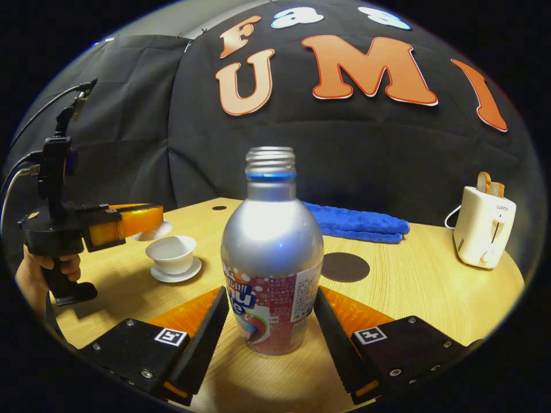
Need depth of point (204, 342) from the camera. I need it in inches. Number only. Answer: 2.8
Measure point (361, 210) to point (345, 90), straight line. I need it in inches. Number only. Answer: 16.0
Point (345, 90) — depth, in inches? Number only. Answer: 15.5
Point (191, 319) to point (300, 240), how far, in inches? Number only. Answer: 3.5
